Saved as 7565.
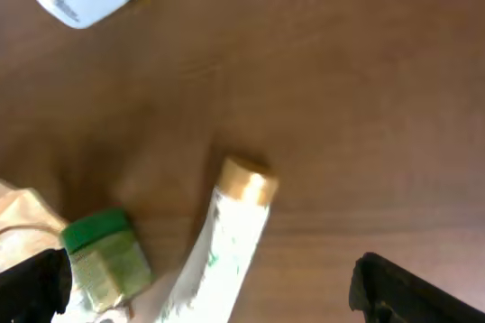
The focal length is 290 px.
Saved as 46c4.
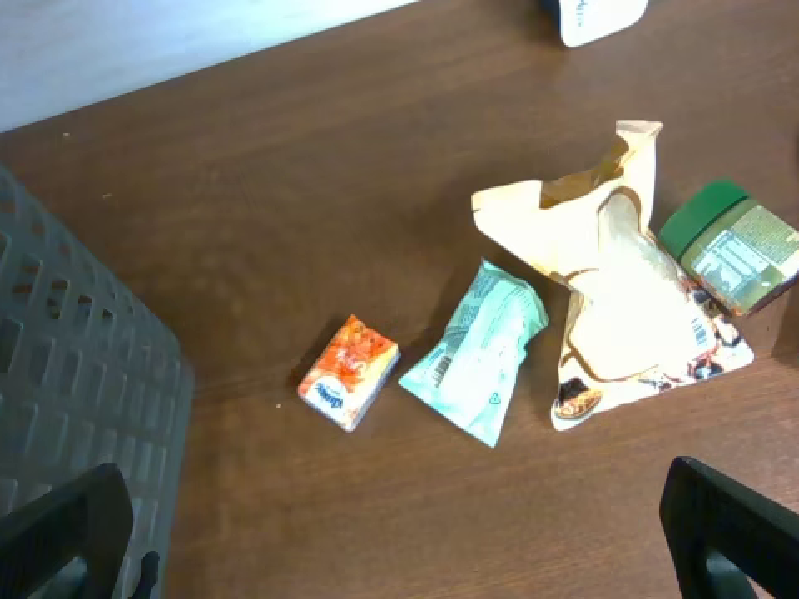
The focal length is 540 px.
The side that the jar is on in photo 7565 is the left.
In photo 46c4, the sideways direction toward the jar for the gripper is right.
